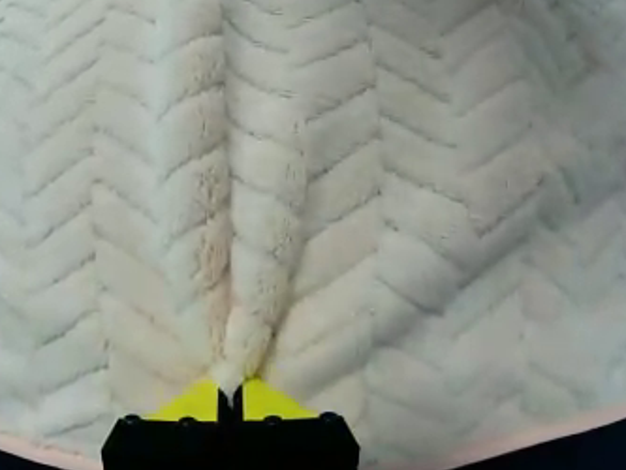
Depth reading at pixel [235, 237]?
(A) 2.0 inches
(B) 4.3 inches

(B) 4.3 inches

depth of pixel [70, 187]
(A) 4.1 inches
(B) 6.6 inches

(A) 4.1 inches

What's the depth to pixel [141, 128]?
(A) 4.3 inches
(B) 9.2 inches

(A) 4.3 inches

Estimate the real-world distance between pixel [282, 337] and pixel [151, 322].
(A) 1.5 inches
(B) 2.3 inches
(C) 5.9 inches
(D) 3.7 inches

(A) 1.5 inches

Give me the range from the camera to pixel [282, 337].
(A) 2.0 inches
(B) 1.0 inches
(C) 4.1 inches

(C) 4.1 inches

please estimate depth for pixel [151, 322]
(A) 6.0 inches
(B) 4.1 inches

(B) 4.1 inches

Estimate how far from the lens pixel [8, 151] is.
(A) 1.9 inches
(B) 4.0 inches

(B) 4.0 inches

What's the range from the camera to pixel [104, 87]?
(A) 2.9 inches
(B) 4.2 inches
(C) 2.0 inches
(D) 6.1 inches

(B) 4.2 inches

